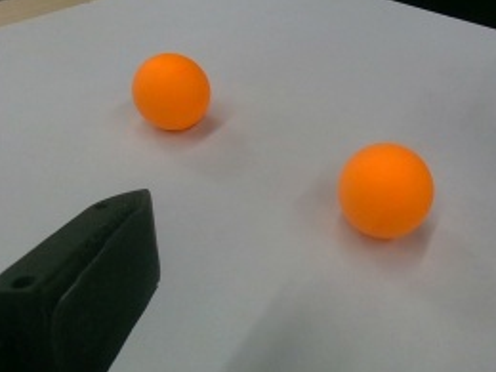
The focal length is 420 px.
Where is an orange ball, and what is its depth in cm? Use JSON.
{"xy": [384, 180], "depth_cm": 16.0}
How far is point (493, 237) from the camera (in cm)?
19.1
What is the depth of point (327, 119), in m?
0.25
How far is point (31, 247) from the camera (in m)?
0.17
